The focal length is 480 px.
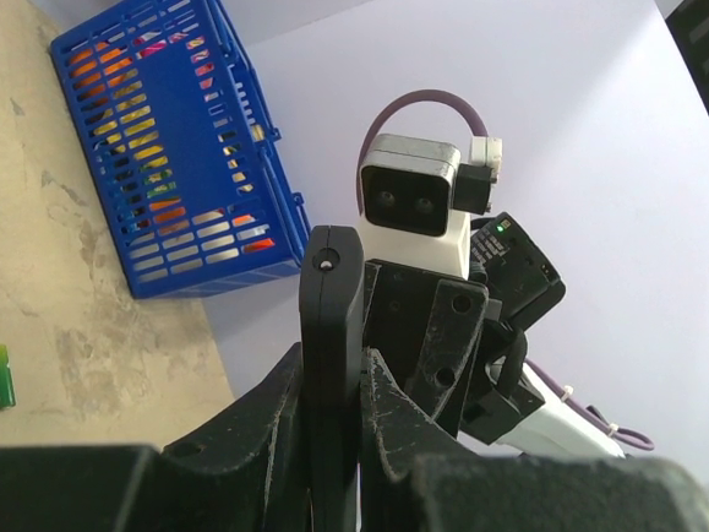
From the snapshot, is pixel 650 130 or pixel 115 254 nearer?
pixel 115 254

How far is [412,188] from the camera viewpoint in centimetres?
21.6

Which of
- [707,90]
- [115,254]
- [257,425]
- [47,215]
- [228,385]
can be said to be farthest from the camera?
[707,90]

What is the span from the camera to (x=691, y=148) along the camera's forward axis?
2.632 ft

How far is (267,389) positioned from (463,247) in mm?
156

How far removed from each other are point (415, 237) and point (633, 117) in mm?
774

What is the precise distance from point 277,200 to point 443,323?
14.11 inches

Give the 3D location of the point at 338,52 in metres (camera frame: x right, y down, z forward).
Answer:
(-0.029, -0.385, 0.867)

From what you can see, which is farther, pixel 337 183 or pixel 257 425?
pixel 337 183

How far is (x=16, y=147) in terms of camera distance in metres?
0.443

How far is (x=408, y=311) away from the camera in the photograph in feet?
0.732

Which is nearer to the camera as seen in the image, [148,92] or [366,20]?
[148,92]

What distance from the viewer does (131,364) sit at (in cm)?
50.0

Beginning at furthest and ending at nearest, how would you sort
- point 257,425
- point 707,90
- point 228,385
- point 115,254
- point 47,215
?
point 707,90 > point 228,385 > point 115,254 > point 47,215 > point 257,425

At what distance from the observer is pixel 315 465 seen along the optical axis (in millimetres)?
115

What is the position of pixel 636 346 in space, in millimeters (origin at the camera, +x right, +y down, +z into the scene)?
(466, 133, 773)

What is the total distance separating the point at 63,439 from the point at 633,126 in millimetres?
917

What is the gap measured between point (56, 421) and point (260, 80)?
684 millimetres

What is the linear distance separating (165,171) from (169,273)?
0.387 feet

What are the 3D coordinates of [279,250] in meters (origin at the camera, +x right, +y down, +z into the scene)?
(-0.082, -0.017, 0.529)

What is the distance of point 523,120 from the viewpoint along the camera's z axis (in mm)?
829

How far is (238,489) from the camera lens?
53 millimetres

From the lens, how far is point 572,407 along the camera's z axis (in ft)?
1.440
